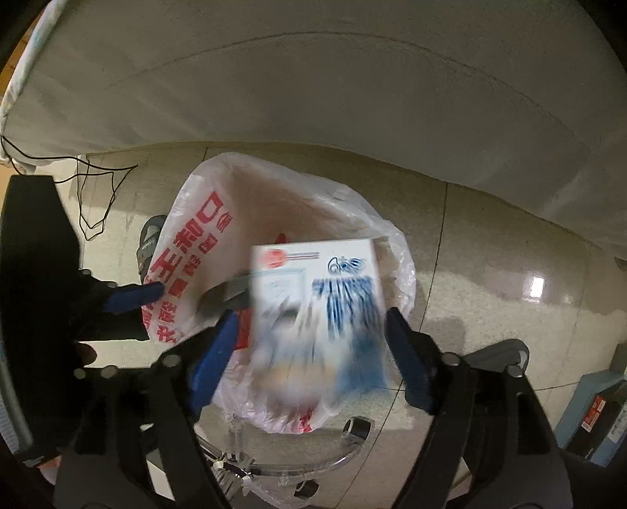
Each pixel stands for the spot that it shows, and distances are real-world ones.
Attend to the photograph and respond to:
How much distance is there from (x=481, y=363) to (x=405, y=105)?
1.431 feet

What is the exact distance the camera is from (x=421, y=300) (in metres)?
0.384

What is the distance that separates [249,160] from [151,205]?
440 millimetres

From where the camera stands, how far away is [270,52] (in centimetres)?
8.7

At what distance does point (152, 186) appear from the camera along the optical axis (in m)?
0.479

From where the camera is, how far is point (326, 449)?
39.6 cm

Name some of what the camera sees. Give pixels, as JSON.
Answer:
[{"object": "milk carton", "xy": [321, 313]}]

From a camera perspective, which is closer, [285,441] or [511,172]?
[511,172]

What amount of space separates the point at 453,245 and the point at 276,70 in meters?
0.393

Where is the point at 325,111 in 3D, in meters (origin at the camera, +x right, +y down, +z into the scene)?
(0.008, -0.095, 0.143)

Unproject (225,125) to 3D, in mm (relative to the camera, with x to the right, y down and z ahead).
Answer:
(-79, -113, 184)

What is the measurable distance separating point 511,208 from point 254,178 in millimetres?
468

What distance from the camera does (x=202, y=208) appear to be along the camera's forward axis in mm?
230

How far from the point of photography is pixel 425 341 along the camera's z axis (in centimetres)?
9.0

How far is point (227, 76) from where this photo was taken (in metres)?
0.110

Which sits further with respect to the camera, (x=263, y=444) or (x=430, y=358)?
(x=263, y=444)

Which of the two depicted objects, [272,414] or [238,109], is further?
[272,414]

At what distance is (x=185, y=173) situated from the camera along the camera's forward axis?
1.518 ft
